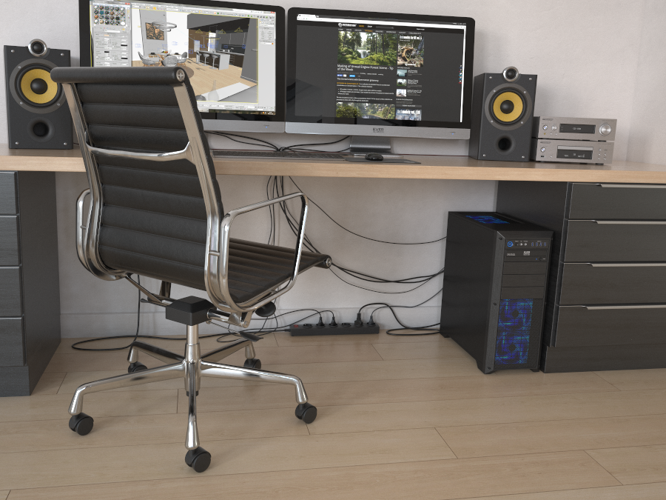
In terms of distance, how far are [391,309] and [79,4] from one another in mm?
1669

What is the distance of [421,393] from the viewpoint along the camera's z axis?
7.21 feet

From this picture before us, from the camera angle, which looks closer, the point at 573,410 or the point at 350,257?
the point at 573,410

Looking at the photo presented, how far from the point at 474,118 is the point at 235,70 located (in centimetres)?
97

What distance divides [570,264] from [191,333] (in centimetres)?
131

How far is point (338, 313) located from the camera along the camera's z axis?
278cm

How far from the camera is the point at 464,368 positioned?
7.99ft

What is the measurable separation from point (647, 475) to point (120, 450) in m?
1.39

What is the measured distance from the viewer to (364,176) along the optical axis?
2.08m

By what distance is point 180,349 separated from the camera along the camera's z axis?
2.50m

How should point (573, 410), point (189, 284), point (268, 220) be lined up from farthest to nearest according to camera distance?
point (268, 220) > point (573, 410) > point (189, 284)

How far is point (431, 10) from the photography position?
261cm

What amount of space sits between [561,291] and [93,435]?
1588 millimetres

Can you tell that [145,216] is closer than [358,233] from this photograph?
Yes

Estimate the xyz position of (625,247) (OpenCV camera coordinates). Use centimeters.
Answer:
(103, -1, 233)

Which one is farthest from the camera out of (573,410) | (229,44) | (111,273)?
(229,44)

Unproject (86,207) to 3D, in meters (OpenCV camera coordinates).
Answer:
(-0.94, -0.16, 2.49)

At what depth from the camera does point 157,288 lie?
262cm

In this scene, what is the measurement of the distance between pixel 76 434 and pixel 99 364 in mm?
524

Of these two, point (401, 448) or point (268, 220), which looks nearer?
point (401, 448)

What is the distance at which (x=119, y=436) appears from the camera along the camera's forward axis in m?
1.82

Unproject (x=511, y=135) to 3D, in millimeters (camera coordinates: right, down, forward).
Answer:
(681, -434, 2500)

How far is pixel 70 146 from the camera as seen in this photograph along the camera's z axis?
220 cm
